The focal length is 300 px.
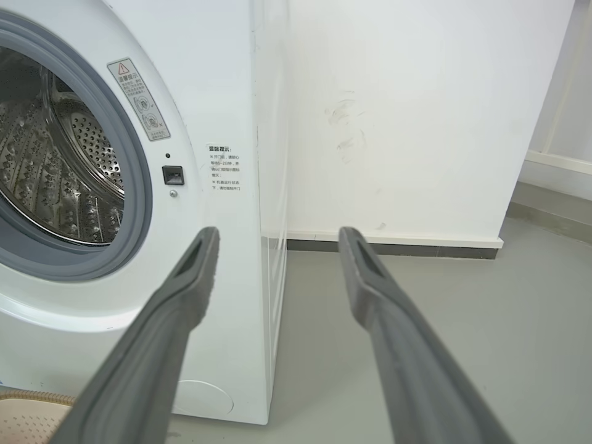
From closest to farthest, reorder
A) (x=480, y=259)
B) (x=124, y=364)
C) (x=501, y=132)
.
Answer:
1. (x=124, y=364)
2. (x=501, y=132)
3. (x=480, y=259)

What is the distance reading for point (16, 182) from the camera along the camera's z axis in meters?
0.484

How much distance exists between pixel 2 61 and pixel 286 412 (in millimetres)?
748

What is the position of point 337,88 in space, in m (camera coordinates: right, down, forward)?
(0.109, -0.362, 0.829)

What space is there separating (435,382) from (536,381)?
79.4 cm

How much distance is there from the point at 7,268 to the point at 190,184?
34.7 cm

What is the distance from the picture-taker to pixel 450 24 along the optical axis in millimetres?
746

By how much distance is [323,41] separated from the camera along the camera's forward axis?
77.9 centimetres

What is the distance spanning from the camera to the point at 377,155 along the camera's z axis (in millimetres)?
906

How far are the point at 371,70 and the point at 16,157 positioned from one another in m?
0.804

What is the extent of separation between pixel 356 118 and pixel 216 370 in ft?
2.350

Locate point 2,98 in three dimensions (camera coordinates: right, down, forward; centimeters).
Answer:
(-47.1, -19.8, 43.9)

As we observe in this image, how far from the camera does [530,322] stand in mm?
784

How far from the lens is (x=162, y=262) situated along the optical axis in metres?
0.396

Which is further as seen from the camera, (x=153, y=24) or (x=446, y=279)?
(x=446, y=279)

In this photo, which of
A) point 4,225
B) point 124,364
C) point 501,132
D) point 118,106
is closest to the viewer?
point 124,364

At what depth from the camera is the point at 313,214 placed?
101.3 cm

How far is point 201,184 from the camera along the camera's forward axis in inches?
12.47

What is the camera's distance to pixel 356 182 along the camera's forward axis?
3.114 feet

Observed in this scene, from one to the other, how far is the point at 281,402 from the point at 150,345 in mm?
622

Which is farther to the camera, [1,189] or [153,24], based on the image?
[1,189]

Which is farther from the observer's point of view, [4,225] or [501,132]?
[501,132]

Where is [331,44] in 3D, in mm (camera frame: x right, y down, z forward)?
(90, -456, 781)
